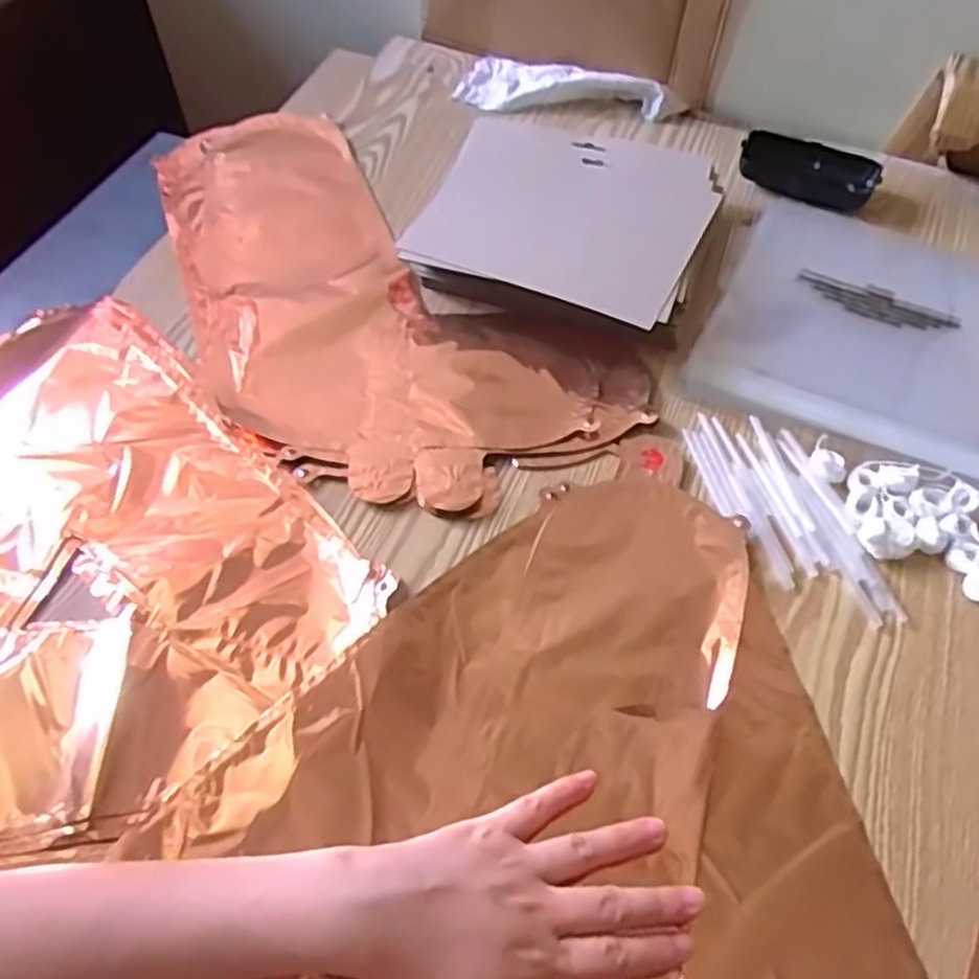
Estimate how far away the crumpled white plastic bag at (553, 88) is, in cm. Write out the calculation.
Edges: (456, 85), (681, 107)
Physical span ≈ 20.4 cm
Span in the image = √((681 - 456)² + (107 - 85)²) = 226 px
Focal length ≈ 820 px
Distance = focal length × physical span / span in the image = 820 × 20.4 / 226 = 74.0 cm
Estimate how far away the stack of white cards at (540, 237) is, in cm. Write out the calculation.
Edges: (445, 178), (696, 250)
Physical span ≈ 19.4 cm
Span in the image = √((696 - 445)² + (250 - 178)²) = 261 px
Distance = focal length × physical span / span in the image = 820 × 19.4 / 261 = 61.0 cm
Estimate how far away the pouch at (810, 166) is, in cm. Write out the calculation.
Edges: (741, 144), (879, 184)
Physical span ≈ 11.7 cm
Span in the image = √((879 - 741)² + (184 - 144)²) = 144 px
Distance = focal length × physical span / span in the image = 820 × 11.7 / 144 = 66.6 cm
